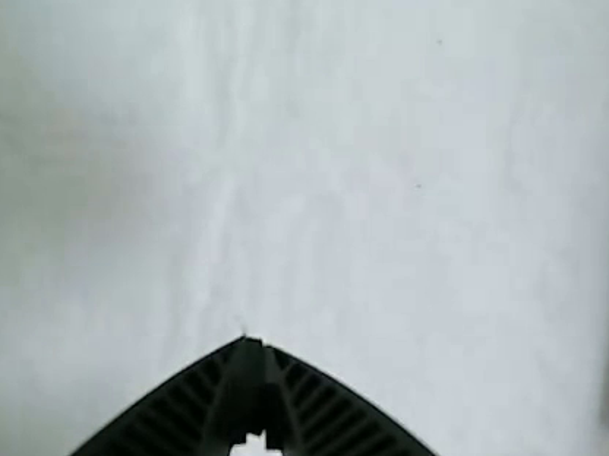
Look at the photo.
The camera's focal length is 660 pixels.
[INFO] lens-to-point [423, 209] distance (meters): 0.183
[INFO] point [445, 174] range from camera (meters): 0.182
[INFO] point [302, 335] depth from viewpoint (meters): 0.187
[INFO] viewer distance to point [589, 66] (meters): 0.178
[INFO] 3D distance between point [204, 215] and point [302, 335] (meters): 0.044
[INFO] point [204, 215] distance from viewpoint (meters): 0.187
